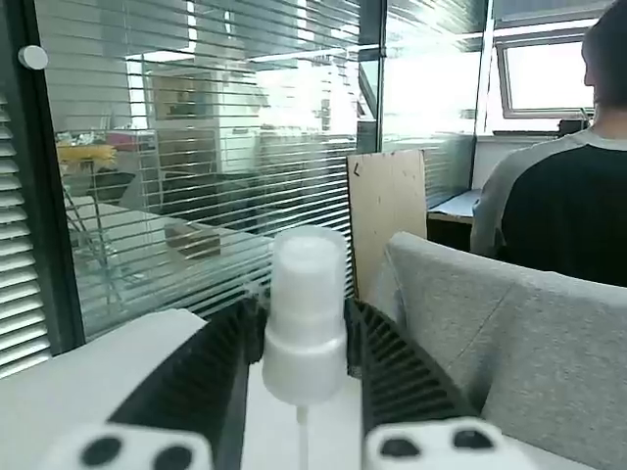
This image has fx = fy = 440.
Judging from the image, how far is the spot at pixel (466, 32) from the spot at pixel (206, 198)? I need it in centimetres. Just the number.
118.5
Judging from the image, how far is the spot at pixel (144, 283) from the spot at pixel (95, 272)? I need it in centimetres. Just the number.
8.9
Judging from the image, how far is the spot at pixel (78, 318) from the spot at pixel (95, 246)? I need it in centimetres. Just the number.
11.0
